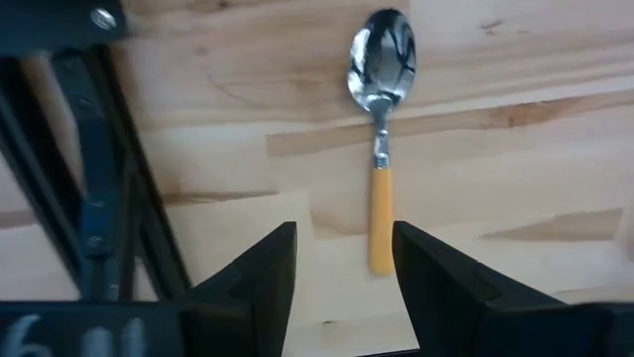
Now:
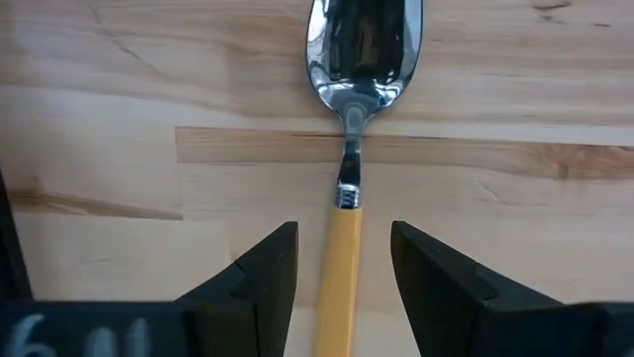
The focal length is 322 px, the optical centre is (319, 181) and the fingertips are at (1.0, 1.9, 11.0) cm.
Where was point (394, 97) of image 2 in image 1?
[404, 96]
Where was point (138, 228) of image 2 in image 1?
[248, 204]
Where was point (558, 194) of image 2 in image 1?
[510, 137]
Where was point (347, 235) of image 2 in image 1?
[383, 186]
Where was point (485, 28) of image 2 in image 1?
[453, 45]
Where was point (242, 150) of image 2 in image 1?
[311, 143]
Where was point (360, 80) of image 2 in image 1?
[382, 90]
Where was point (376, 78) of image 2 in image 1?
[392, 87]
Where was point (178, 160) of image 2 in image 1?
[269, 156]
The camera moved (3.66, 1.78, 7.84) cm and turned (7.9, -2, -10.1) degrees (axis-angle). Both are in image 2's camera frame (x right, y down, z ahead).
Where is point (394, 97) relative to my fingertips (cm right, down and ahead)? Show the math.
Match in image 1: (404, 96)
Lens distortion: small
Without the rotation = (404, 96) rotated by (-7.9, 2, 10.1) degrees = (424, 158)
Shift in y = 158 - 97 = 61 px
Pixels from centre = 158 - 181 = -23 px
Depth = (focal length × move down - pixels from centre × move ahead) / shift = (322 × 1.78 - (-23) × 7.84) / 61 = (573.16 - (-180.32)) / 61 = 753.48 / 61 = 12.4 cm
Right of the camera = (x - centre x) × depth / focal length = (394 - 319) × 12.4 / 322 = 2.9 cm
Down from the camera = (y - centre y) × depth / focal length = (97 - 181) × 12.4 / 322 = -3.2 cm
Offset = (right, down, depth) - fingertips = (2.9, -3.2, 12.4) - (1.0, 1.9, 11.0) = (1.9, -5.1, 1.4) cm
Between the fingers? no
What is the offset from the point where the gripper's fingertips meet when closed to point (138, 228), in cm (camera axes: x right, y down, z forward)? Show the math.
Match in image 1: (248, 204)
Lens distortion: small
Without the rotation = (248, 204) rotated by (-7.9, 2, 10.1) degrees = (252, 237)
Shift in x = 252 - 138 = 114 px
Pixels from centre = 252 - 319 = -67 px
Depth = (focal length × move right - pixels from centre × move ahead) / shift = (322 × 3.66 - (-67) × 7.84) / 114 = (1178.52 - (-525.28)) / 114 = 1703.8 / 114 = 14.9 cm
Right of the camera = (x - centre x) × depth / focal length = (138 - 319) × 14.9 / 322 = -8.4 cm
Down from the camera = (y - centre y) × depth / focal length = (228 - 181) × 14.9 / 322 = 2.2 cm
Offset = (right, down, depth) - fingertips = (-8.4, 2.2, 14.9) - (1.0, 1.9, 11.0) = (-9.4, 0.3, 3.9) cm
Between the fingers? no
